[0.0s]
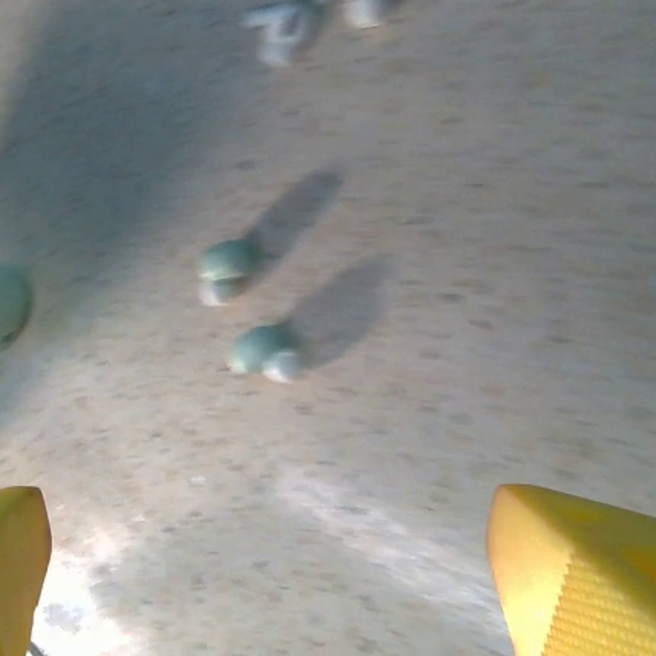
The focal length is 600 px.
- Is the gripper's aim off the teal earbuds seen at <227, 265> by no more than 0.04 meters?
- yes
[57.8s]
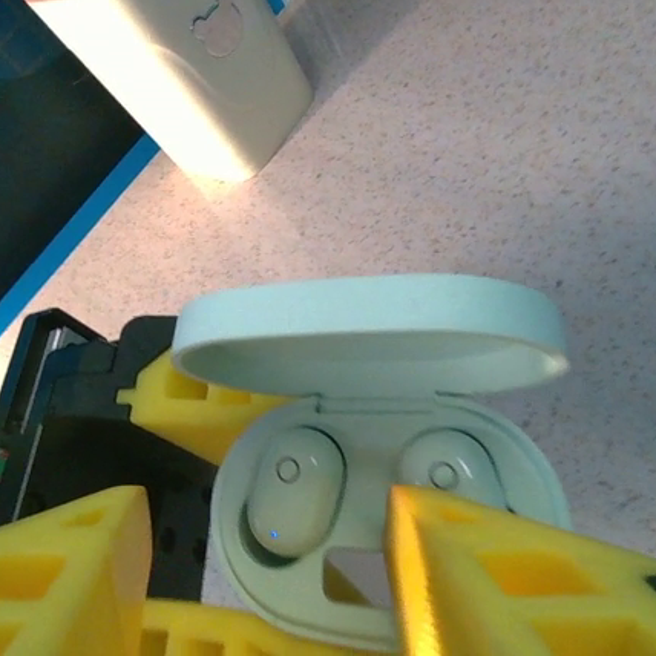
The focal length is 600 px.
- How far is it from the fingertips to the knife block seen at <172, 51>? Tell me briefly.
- 0.402 meters away.
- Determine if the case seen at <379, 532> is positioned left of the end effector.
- no
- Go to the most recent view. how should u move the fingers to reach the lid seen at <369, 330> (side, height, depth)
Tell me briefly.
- Head 0.013 meters right, 0.034 meters up and 0.001 meters back.
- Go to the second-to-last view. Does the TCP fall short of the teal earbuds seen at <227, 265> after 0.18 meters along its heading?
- no
